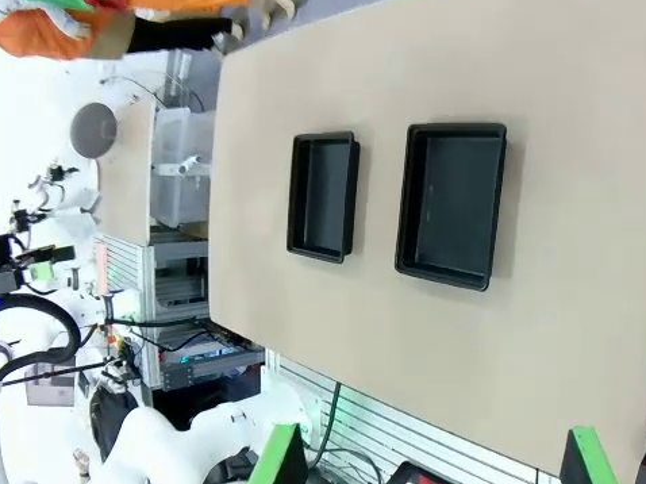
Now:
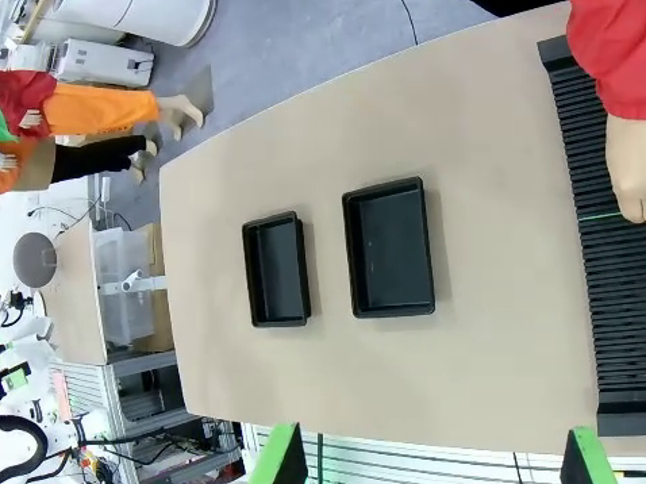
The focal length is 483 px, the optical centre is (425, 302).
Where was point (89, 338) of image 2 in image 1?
[135, 218]
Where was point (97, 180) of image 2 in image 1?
[178, 56]
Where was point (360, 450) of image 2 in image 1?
[377, 401]
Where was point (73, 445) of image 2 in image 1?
[100, 322]
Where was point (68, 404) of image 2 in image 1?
[105, 277]
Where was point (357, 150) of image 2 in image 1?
[437, 77]
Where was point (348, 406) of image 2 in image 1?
[370, 362]
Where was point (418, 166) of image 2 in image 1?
[504, 112]
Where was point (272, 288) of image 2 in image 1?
[315, 212]
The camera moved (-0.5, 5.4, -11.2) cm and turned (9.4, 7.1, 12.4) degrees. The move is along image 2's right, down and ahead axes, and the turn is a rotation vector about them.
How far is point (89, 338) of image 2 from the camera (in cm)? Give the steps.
Same point in image 1: (135, 218)
Lens distortion: too large to triangulate
Depth by eye ≈ 165.4 cm
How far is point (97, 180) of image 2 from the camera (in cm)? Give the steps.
Same point in image 1: (178, 56)
Lens distortion: too large to triangulate
Depth by eye ≈ 292.5 cm
